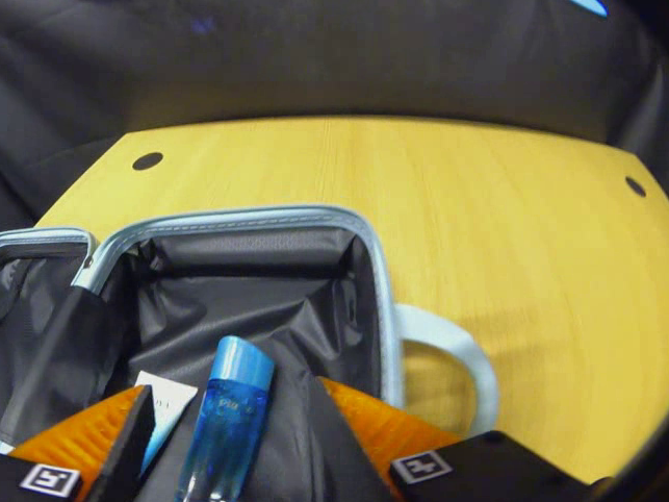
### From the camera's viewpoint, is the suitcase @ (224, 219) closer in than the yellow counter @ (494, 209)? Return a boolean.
True

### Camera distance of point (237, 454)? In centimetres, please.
17.4 centimetres.

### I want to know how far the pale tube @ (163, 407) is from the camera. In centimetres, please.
21.2 centimetres.

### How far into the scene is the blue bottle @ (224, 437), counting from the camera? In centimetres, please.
17.6 centimetres.

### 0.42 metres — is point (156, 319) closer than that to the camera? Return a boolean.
True

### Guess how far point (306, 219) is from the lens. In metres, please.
0.267 metres.

